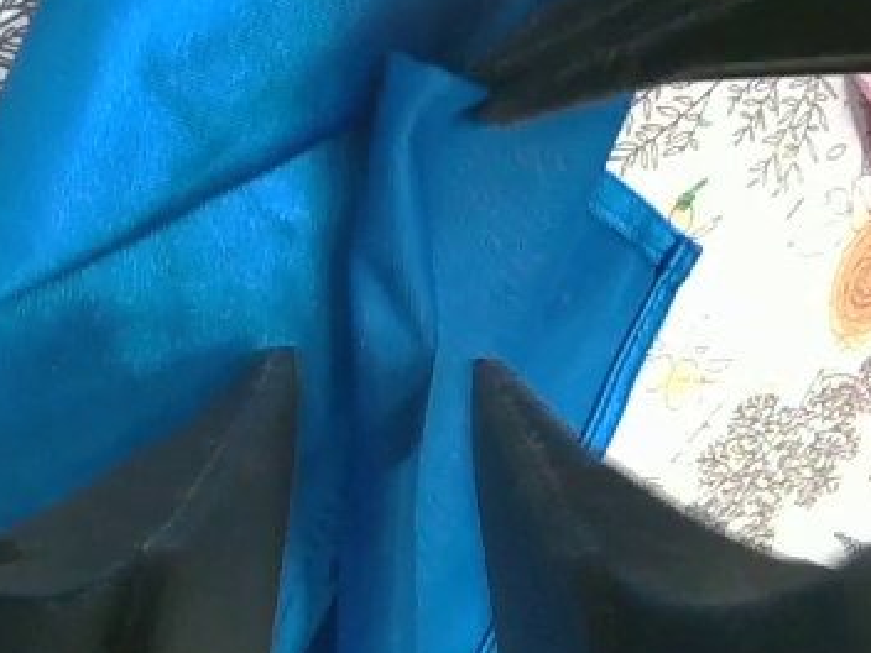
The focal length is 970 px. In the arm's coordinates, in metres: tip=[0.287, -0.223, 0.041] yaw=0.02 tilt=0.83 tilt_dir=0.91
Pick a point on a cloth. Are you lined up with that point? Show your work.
Cloth: at (228, 164)
Spot straight below the gripper: (366, 368)
Gap right in the picture ≈ -0.017 m
Gap up in the picture ≈ 0.032 m
Picture right, in the arm's axes = (cos(yaw), sin(yaw)) = (cos(0.02), sin(0.02)) = (1.000, 0.020)
Picture up, in the arm's axes = (-sin(yaw), cos(yaw)) = (-0.020, 1.000)
Move = gap right × picture right + gap up × picture up = -0.017 × (1.000, 0.020) + 0.032 × (-0.020, 1.000) = (-0.018, 0.032) m
Target = tip + move = (0.287, -0.223) + (-0.018, 0.032) = (0.269, -0.191) m
Length of the move = √((-0.018)² + 0.032²) = 0.037 m
Lined up (within 0.02 m)? 0.037 ≥ 0.02, so no
